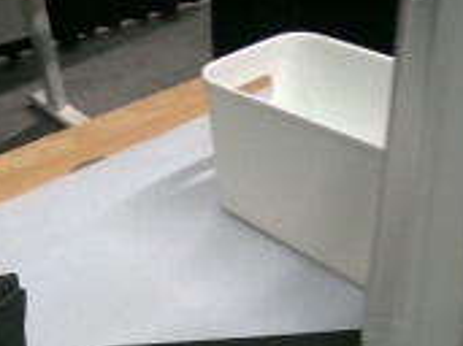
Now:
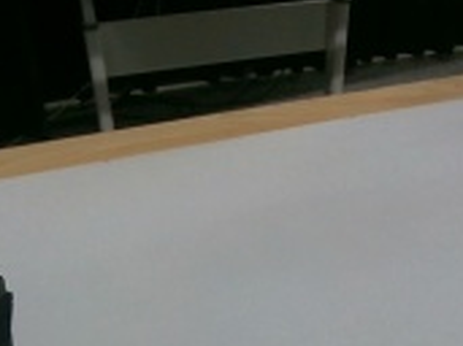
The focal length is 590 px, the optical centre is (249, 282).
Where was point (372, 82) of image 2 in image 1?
[99, 59]
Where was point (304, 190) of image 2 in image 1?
out of view
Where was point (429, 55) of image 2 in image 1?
[154, 17]
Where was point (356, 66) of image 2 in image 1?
[78, 40]
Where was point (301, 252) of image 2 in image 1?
out of view
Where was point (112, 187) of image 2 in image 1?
out of view
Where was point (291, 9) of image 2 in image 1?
out of view
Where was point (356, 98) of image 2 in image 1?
out of view
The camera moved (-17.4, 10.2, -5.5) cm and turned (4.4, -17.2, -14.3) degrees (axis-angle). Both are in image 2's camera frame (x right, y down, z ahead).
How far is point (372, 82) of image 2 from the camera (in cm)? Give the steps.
Same point in image 1: (99, 59)
Lens distortion: small
With the camera's turn undone = (99, 59) rotated by (-4.4, 17.2, 14.3) degrees = (330, 105)
Shift in x = 330 − 372 = -42 px
Pixels from centre = 330 − 249 = 81 px
Depth = (focal length × move right − pixels from centre × move ahead) ÷ shift = (590 × (-17.4) − 81 × (-5.5)) ÷ (-42) = (-10266 − (-445.5)) ÷ (-42) = -9820.5 ÷ (-42) = 233.8 cm
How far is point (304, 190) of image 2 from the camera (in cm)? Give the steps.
Same point in image 1: out of view, so can't triangulate
Estimated depth ≈ 38.3 cm
